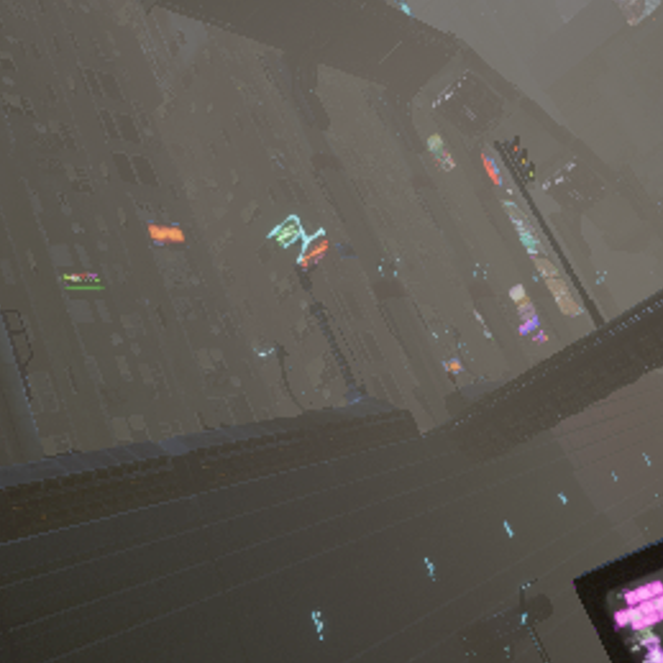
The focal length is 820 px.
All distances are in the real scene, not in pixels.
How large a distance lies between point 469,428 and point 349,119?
42738 mm

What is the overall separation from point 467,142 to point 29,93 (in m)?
34.6

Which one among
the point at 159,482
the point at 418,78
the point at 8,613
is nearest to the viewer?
the point at 8,613

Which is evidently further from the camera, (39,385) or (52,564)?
(39,385)

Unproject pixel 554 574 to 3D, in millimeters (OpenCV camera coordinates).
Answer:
(9585, 10240, 34801)

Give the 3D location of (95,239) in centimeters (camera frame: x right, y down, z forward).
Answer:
(-1190, -487, 4306)

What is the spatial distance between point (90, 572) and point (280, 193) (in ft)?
119

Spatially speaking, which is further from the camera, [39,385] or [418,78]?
[418,78]

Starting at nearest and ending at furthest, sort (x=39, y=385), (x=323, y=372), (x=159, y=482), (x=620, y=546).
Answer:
1. (x=159, y=482)
2. (x=39, y=385)
3. (x=620, y=546)
4. (x=323, y=372)

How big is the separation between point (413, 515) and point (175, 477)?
33.1 feet

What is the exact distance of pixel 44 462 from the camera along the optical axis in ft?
75.0

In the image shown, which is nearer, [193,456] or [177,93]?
[193,456]

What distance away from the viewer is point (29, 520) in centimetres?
2138

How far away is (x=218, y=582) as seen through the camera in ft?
76.7

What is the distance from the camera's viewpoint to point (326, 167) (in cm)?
4851

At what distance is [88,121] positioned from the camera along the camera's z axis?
45692 mm

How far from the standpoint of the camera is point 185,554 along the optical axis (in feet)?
75.9

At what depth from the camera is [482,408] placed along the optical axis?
110ft

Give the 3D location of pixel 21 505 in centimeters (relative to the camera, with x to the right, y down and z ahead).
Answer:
(-762, 427, 2154)

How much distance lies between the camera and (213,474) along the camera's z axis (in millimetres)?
25959

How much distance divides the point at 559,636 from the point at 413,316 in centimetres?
1945

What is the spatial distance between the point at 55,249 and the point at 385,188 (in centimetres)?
3477

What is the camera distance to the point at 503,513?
3492 cm
